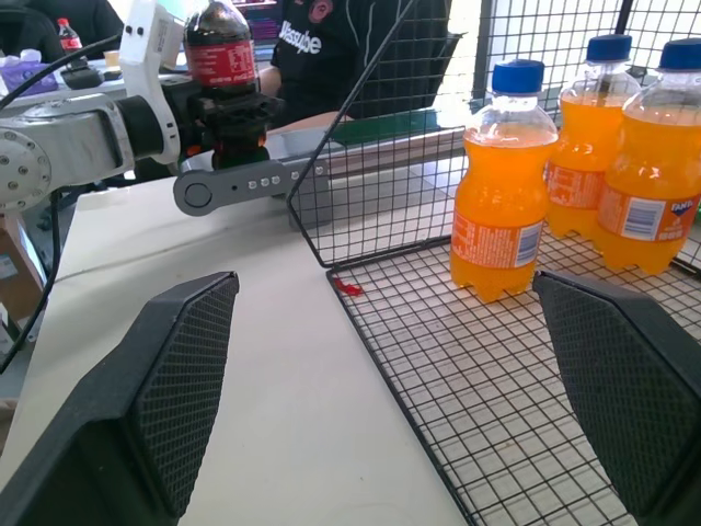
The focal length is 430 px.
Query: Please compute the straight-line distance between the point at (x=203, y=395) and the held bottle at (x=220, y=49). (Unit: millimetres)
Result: 360 millimetres
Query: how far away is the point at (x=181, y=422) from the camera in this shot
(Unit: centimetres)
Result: 6.7 centimetres
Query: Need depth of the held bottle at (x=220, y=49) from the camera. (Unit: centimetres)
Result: 36.2 centimetres
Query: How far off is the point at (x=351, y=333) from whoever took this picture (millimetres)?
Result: 305 millimetres
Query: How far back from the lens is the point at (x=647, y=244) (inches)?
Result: 12.5 inches
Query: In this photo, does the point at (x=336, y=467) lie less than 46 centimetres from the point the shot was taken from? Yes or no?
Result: Yes
